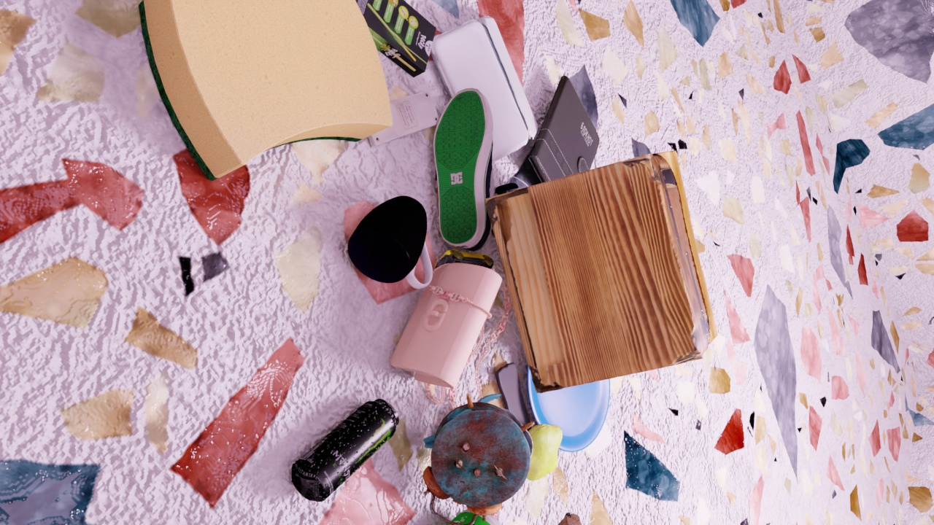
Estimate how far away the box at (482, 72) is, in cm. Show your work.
Opposite edges: (459, 26), (515, 151)
Actual size ≈ 21.5 cm
Size in pixels = √((515 - 459)² + (151 - 26)²) = 137 px
Focal length ≈ 670 px
Distance = focal length · actual size / size in pixels = 670 · 21.5 / 137 = 105.1 cm
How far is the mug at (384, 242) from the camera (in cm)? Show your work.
Opposite edges: (391, 198), (391, 283)
Actual size ≈ 10.8 cm
Size in pixels = 283 - 198 = 85 px
Distance = focal length · actual size / size in pixels = 670 · 10.8 / 85 = 85.1 cm
